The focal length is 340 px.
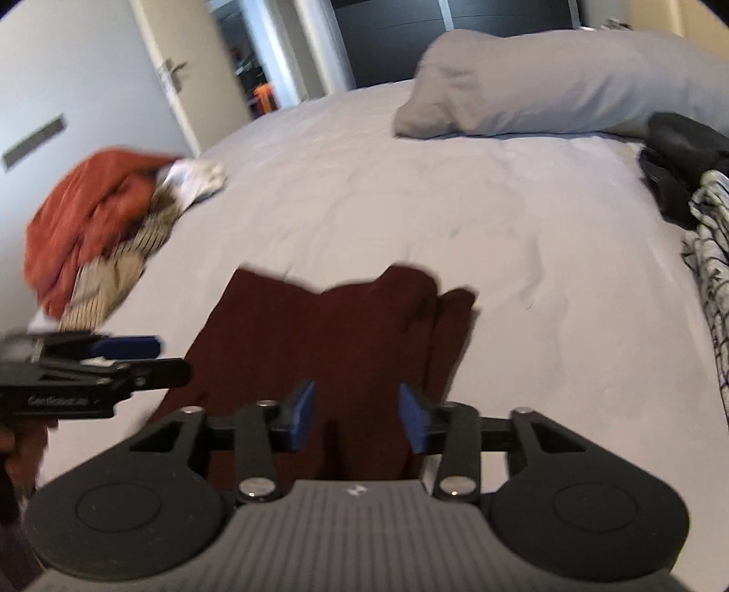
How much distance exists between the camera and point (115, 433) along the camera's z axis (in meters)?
0.26

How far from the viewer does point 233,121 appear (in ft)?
7.38

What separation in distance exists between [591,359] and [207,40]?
115.78 inches

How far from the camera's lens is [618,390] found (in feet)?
0.58

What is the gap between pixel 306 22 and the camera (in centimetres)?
178.0

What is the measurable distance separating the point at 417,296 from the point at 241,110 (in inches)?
110.73

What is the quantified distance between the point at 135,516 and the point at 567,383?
9.34 inches

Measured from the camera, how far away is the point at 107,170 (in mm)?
532

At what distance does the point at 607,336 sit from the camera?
0.684 ft

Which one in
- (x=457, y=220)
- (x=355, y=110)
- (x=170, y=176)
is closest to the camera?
(x=457, y=220)

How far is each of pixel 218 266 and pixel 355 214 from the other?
19.5 centimetres

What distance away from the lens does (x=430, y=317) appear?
0.23 m

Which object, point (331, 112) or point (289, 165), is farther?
point (331, 112)

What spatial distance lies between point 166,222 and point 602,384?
693 millimetres

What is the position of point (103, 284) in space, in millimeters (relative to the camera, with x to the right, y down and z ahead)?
(-412, -40, 438)

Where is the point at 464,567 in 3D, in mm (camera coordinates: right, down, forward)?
(15, 38, 38)

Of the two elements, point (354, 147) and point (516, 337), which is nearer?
point (516, 337)

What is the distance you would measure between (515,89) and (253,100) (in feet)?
13.04

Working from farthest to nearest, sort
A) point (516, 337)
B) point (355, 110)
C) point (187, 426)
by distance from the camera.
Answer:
point (355, 110)
point (516, 337)
point (187, 426)

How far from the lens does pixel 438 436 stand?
0.08m

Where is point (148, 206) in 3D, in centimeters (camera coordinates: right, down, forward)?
(-41.9, -20.4, 56.5)

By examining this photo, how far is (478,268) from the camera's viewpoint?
0.30m
